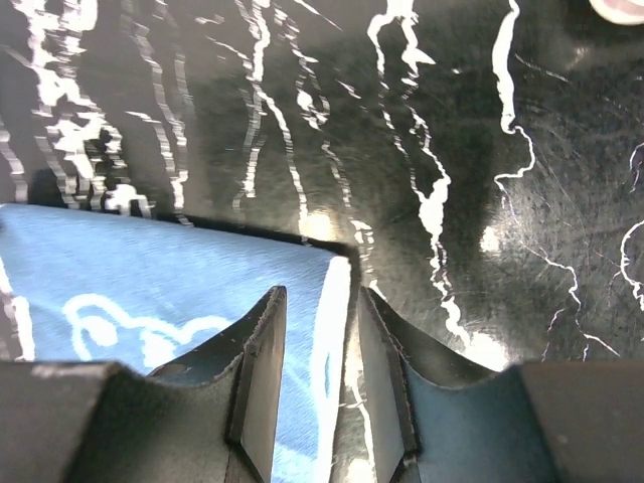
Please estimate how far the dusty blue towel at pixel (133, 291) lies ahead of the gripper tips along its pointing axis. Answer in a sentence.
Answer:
For the fingertips to be even with the dusty blue towel, the arm must advance 0.060 meters.
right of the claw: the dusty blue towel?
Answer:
No
